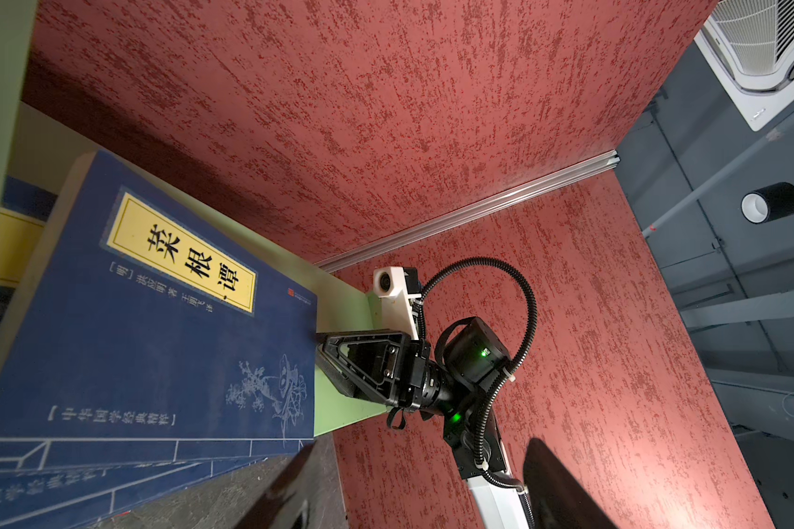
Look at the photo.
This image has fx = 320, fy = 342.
[INFO] the yellow title label at x=144, y=236 - width (m): 0.026
[INFO] the yellow title label at x=144, y=236 z distance from camera (m): 0.160
[INFO] object length the yellow title label at x=144, y=236 (m): 0.090
